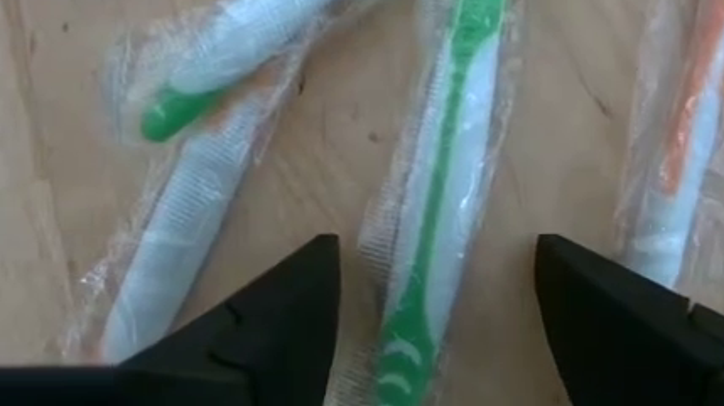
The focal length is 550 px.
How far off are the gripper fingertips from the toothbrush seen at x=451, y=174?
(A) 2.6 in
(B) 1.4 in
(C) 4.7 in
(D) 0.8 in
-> D
